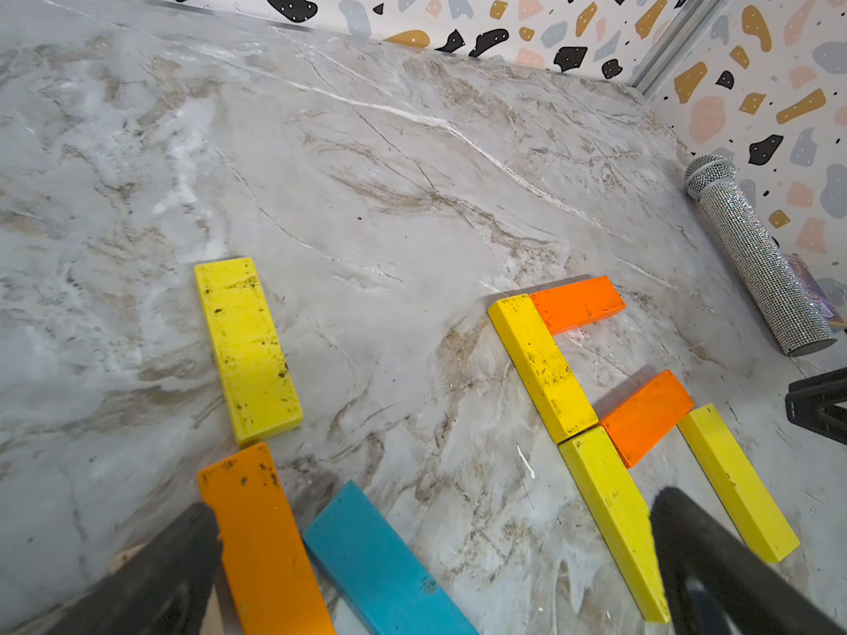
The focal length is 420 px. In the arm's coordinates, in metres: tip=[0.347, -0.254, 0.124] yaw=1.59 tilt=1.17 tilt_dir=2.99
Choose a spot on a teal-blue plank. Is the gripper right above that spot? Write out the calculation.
Teal-blue plank: at (391, 590)
Spot straight below the gripper: (332, 572)
Offset right in the picture ≈ 0.026 m
Offset up in the picture ≈ -0.004 m
Picture right, in the arm's axes = (cos(yaw), sin(yaw)) = (cos(1.59), sin(1.59)) = (-0.019, 1.000)
Picture up, in the arm's axes = (-sin(yaw), cos(yaw)) = (-1.000, -0.019)
Move = offset right × picture right + offset up × picture up = 0.026 × (-0.019, 1.000) + (-0.004) × (-1.000, -0.019) = (0.004, 0.026) m
Goal = tip + move = (0.347, -0.254) + (0.004, 0.026) = (0.351, -0.228) m
Length of the move = √(0.004² + 0.026²) = 0.026 m
Lined up (within 0.02 m)? 0.026 ≥ 0.02, so no
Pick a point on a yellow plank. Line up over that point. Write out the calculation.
Yellow plank: at (251, 361)
Spot straight below the gripper: (332, 572)
Offset right in the picture ≈ -0.049 m
Offset up in the picture ≈ 0.078 m
Picture right, in the arm's axes = (cos(yaw), sin(yaw)) = (cos(1.59), sin(1.59)) = (-0.019, 1.000)
Picture up, in the arm's axes = (-sin(yaw), cos(yaw)) = (-1.000, -0.019)
Move = offset right × picture right + offset up × picture up = -0.049 × (-0.019, 1.000) + 0.078 × (-1.000, -0.019) = (-0.077, -0.050) m
Goal = tip + move = (0.347, -0.254) + (-0.077, -0.050) = (0.270, -0.304) m
Length of the move = √((-0.077)² + (-0.050)²) = 0.092 m
Already lined up (within 0.02 m)? 0.092 ≥ 0.02, so no
